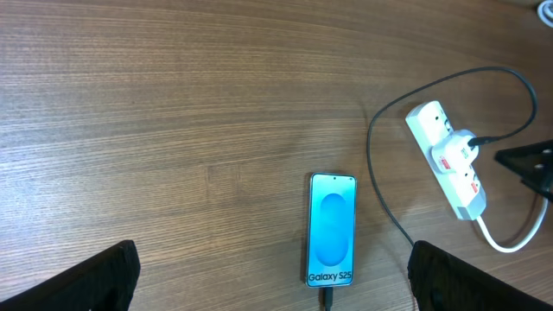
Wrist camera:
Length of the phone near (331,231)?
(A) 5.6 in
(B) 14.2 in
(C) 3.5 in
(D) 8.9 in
(A) 5.6 in
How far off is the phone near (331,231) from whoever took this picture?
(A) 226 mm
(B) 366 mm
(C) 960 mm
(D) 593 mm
(B) 366 mm
